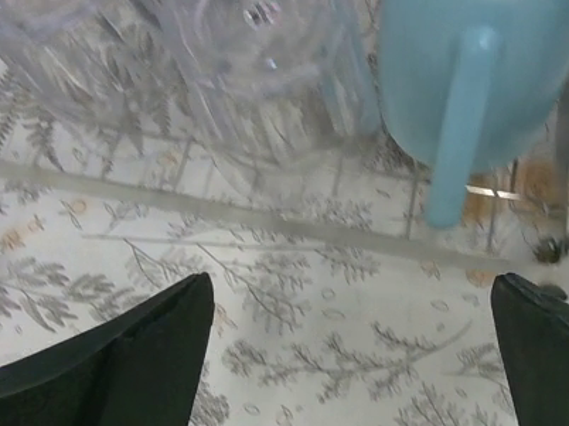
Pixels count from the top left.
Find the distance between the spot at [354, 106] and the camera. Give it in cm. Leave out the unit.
22.1
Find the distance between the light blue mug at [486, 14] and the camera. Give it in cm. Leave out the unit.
16.3
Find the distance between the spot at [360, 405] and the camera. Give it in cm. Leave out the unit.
27.4
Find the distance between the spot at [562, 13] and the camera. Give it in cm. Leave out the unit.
16.7
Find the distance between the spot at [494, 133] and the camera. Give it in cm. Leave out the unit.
20.8
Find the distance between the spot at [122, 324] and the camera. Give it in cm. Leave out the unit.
11.0
